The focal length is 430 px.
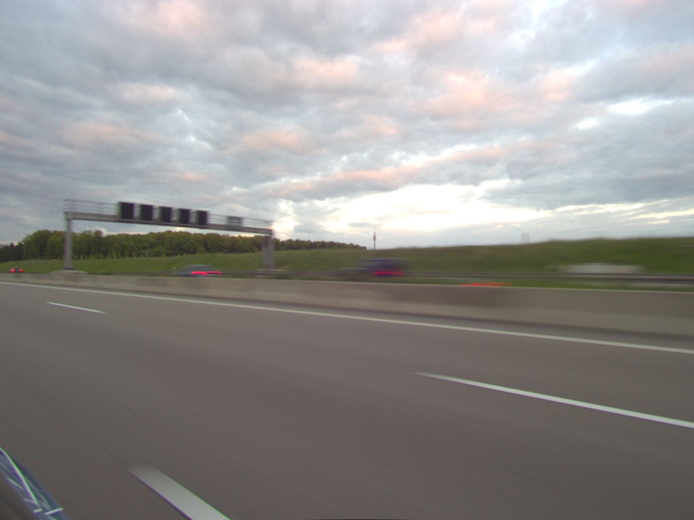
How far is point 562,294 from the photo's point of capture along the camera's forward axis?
9090 millimetres

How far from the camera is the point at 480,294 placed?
10.4 metres

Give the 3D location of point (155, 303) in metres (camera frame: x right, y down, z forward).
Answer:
(-7.42, 1.66, 17.05)

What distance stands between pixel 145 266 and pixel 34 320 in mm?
73596

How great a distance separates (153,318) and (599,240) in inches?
1215

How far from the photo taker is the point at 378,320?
35.5ft

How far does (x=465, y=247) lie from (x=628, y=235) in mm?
12578

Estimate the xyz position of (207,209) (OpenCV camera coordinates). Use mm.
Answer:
(-14282, -5062, 45015)

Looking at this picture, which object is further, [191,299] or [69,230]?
[69,230]

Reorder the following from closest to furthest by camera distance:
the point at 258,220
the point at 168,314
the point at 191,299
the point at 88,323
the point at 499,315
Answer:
the point at 499,315 < the point at 88,323 < the point at 168,314 < the point at 191,299 < the point at 258,220

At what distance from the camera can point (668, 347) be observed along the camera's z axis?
267 inches

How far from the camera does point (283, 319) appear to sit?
11.5 meters

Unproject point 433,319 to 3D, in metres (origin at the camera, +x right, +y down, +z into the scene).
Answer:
(2.14, 1.44, 10.69)

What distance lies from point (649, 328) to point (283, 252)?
5236cm

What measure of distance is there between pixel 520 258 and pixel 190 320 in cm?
2744

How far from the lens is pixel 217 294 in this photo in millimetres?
18303

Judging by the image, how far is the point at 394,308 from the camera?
11961 mm

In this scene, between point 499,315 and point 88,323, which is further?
point 88,323

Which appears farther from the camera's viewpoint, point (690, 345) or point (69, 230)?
point (69, 230)

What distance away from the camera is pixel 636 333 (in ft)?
26.0

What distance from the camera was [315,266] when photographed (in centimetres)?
4847

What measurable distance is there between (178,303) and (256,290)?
319 centimetres

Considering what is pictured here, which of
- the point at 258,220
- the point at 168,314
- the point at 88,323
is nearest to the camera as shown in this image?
the point at 88,323
